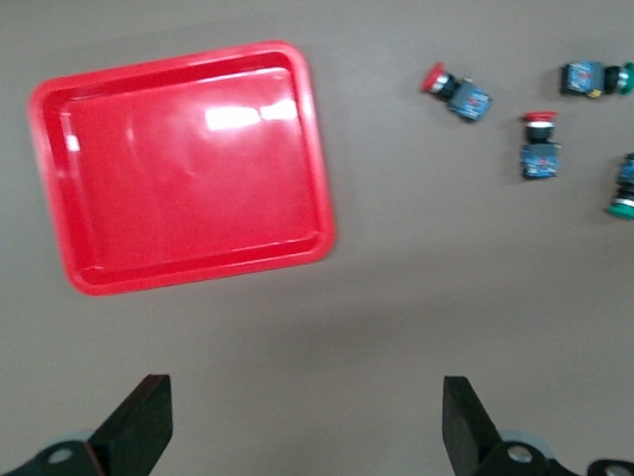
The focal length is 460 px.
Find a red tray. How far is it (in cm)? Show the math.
Position in the image: (173, 63)
Edges: (46, 192), (321, 146)
Size in pixels = √((321 − 46)² + (192 − 146)²) = 279 px
Actual size ≈ 33.4 cm
Depth = focal length × actual size ÷ size in pixels = 460 × 33.4 ÷ 279 = 55.1 cm
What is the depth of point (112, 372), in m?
0.599
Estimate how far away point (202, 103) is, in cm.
56.2
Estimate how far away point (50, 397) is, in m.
0.603
